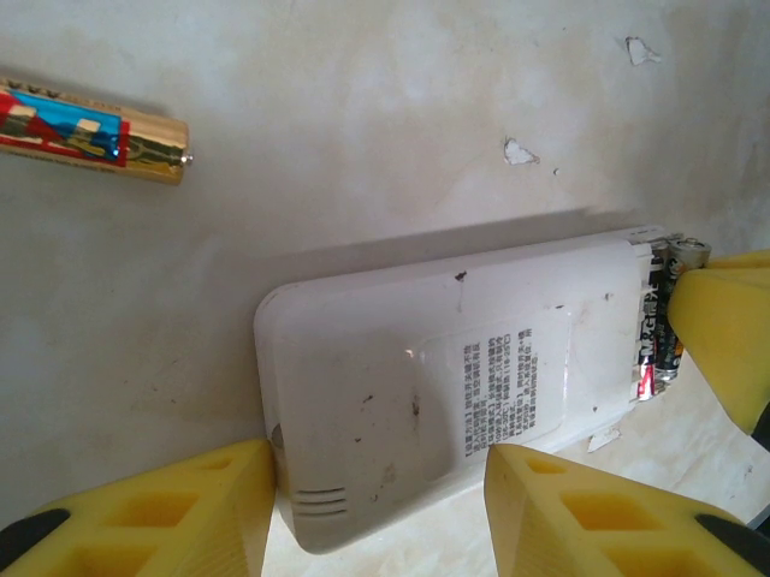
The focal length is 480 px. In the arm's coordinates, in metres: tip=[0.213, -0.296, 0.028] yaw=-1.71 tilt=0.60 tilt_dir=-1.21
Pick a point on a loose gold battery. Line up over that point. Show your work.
Loose gold battery: pixel (90, 130)
Where the gripper would land: (381, 465)
Offset right in the image: about -0.045 m
Offset up in the image: about 0.060 m
Image right, in the arm's axes = (cos(yaw), sin(yaw)) = (cos(-1.71), sin(-1.71)) = (-0.139, -0.990)
Image up, in the arm's axes = (-sin(yaw), cos(yaw)) = (0.990, -0.139)
Move = offset right * image right + offset up * image up = -0.045 * (-0.139, -0.990) + 0.060 * (0.990, -0.139) = (0.066, 0.036) m
New position = tip + move = (0.213, -0.296) + (0.066, 0.036) = (0.279, -0.260) m
Length of the move = sqrt(0.066^2 + 0.036^2) = 0.075 m
Lined up before the move (within 0.02 m)? 0.075 >= 0.02, so no
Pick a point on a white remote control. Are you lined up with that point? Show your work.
White remote control: pixel (457, 397)
Where the gripper would land: (381, 465)
Offset right in the image: about 0.016 m
Offset up in the image: about 0.011 m
Image right, in the arm's axes = (cos(yaw), sin(yaw)) = (cos(-1.71), sin(-1.71)) = (-0.139, -0.990)
Image up, in the arm's axes = (-sin(yaw), cos(yaw)) = (0.990, -0.139)
Move = offset right * image right + offset up * image up = 0.016 * (-0.139, -0.990) + 0.011 * (0.990, -0.139) = (0.009, -0.017) m
New position = tip + move = (0.213, -0.296) + (0.009, -0.017) = (0.222, -0.313) m
Length of the move = sqrt(0.009^2 + (-0.017)^2) = 0.019 m
Lined up (within 0.02 m)? 0.019 < 0.02, so yes
